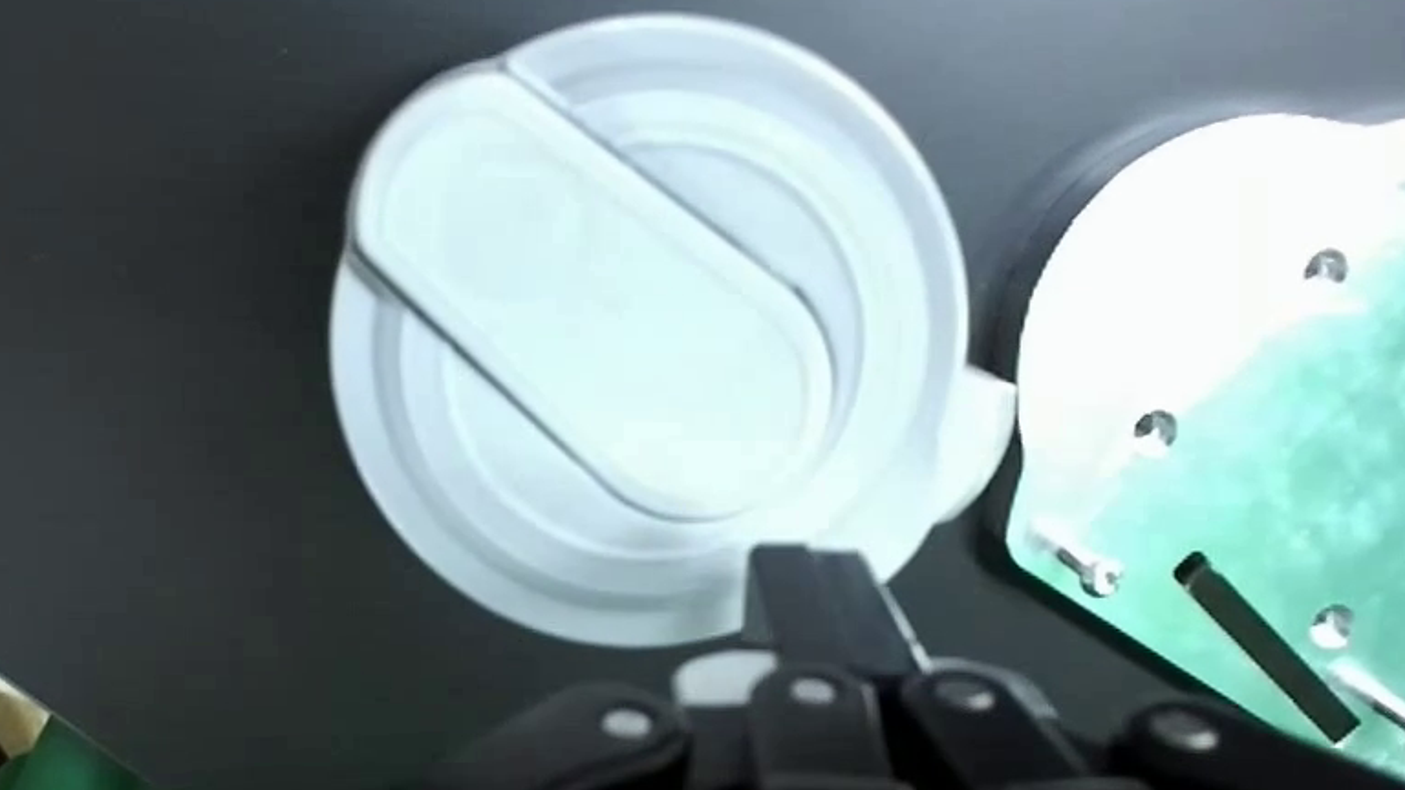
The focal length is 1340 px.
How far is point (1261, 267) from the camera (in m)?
0.413
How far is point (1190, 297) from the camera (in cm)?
41.4
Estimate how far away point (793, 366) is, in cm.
17.9
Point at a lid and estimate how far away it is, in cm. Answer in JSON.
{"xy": [650, 377], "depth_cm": 17.6}
